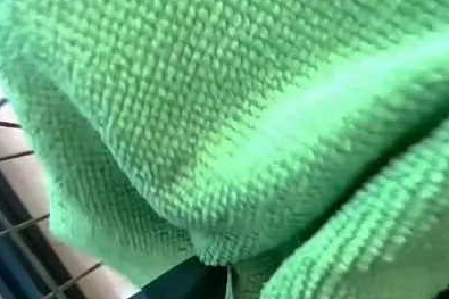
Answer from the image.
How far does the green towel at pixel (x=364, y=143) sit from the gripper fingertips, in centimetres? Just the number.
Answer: 5.7
